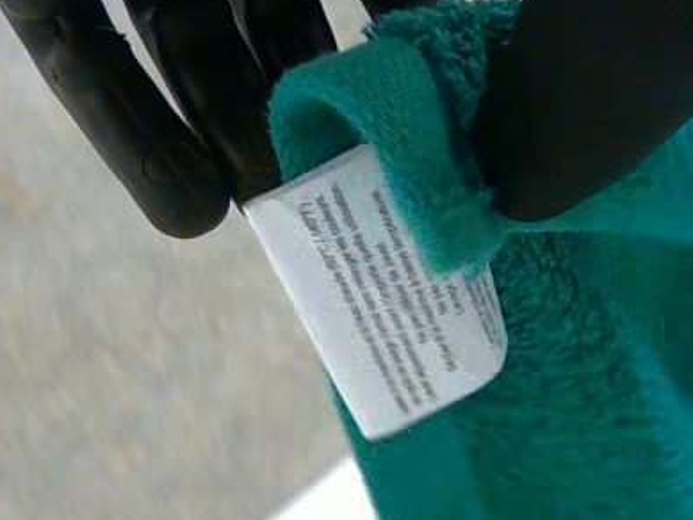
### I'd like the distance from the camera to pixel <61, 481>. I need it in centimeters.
Approximately 65.6 centimeters.

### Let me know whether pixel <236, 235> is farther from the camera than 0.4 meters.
Yes

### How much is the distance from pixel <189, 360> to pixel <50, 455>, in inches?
Roughly 5.9 inches.

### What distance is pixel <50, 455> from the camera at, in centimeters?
The depth is 65.2 centimeters.

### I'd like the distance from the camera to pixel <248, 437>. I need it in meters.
That's 0.712 meters.

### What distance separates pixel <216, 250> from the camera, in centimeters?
Roughly 69.1 centimeters.

